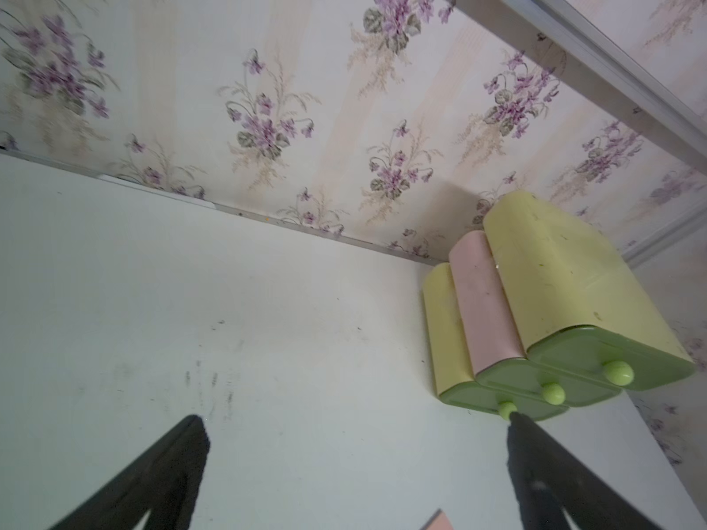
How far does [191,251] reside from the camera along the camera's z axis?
15.74 inches

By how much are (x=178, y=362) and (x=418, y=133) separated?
39.9 centimetres

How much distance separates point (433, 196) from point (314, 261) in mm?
225

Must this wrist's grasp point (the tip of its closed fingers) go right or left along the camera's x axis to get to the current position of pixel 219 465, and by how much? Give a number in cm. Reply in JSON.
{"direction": "left", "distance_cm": 12.7}

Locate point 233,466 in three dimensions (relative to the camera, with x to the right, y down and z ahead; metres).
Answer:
(-0.112, 0.177, 0.286)

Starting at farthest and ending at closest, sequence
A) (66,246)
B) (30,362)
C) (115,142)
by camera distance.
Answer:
1. (115,142)
2. (66,246)
3. (30,362)

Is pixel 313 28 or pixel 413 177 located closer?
pixel 313 28

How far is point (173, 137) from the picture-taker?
38.1 centimetres

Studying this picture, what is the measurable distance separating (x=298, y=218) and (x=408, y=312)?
0.773 feet

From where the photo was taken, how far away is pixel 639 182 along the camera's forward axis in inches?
21.93

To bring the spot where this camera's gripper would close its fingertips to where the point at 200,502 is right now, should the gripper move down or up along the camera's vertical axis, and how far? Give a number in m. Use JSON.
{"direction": "down", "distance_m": 0.143}

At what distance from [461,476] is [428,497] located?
57 mm

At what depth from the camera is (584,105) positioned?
0.421 m

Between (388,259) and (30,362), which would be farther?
(388,259)

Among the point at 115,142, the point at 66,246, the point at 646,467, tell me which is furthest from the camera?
the point at 646,467

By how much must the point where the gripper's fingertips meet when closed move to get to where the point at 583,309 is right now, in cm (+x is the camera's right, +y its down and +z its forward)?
(20.8, -1.1, 17.0)

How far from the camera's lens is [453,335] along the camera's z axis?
1.351ft

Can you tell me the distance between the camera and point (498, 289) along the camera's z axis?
1.174 feet

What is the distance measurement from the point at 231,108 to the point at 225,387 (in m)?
0.304

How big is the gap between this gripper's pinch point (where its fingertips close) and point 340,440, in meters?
0.278

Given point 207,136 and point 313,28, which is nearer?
point 313,28

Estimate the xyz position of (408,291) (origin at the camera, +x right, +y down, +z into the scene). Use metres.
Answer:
(0.098, 0.043, 0.525)

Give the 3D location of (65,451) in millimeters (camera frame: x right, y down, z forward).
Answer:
(-231, 141, 249)

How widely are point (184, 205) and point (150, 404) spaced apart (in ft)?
0.848

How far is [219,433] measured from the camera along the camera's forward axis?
11.69 inches

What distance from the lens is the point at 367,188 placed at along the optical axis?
18.62 inches

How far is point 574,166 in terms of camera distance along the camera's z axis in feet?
1.651
